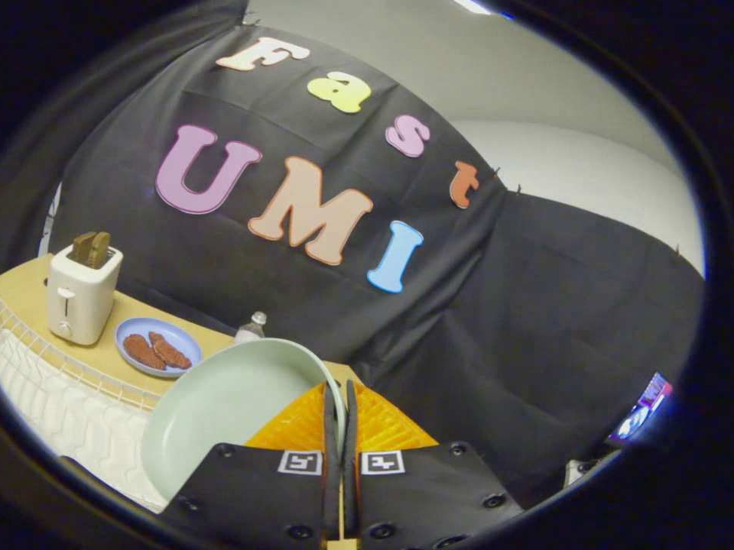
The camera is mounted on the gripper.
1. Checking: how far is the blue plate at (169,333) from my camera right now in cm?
46.1 centimeters
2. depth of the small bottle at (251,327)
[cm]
47.6 centimeters
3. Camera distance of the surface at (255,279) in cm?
77.2 centimeters
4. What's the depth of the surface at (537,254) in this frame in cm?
108.0 centimeters
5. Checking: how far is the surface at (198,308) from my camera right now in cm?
69.2 centimeters
